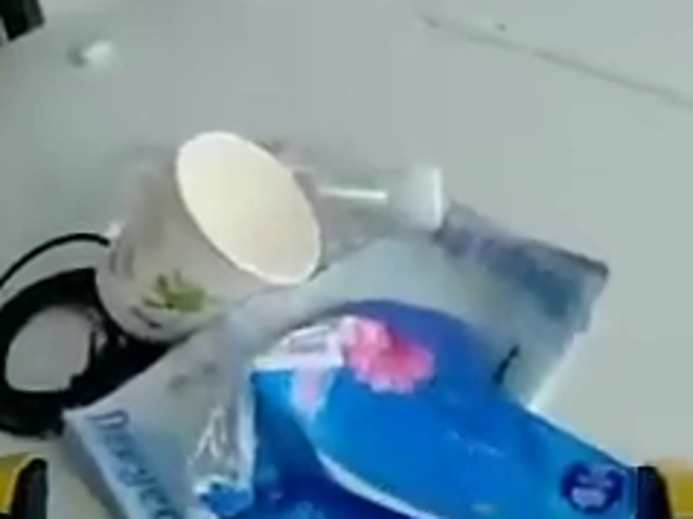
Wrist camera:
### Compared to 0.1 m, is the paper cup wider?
no

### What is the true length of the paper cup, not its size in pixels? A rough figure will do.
0.10 m

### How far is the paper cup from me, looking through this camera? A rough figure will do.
0.22 m

